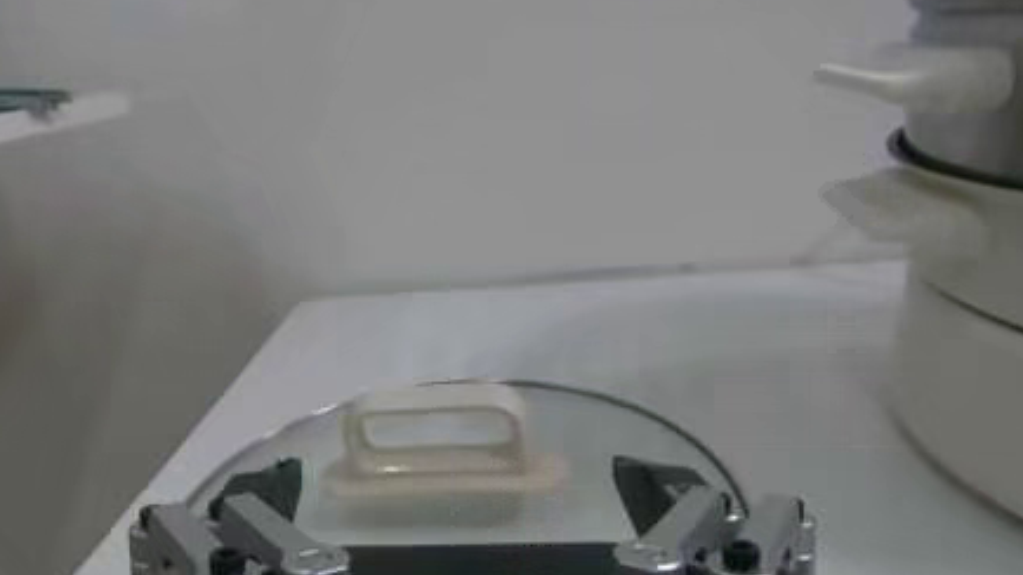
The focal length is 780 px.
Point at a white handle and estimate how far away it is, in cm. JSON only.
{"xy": [934, 78], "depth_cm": 29.7}
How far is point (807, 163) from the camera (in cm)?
63.4
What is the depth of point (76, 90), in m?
0.698
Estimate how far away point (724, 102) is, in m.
0.628
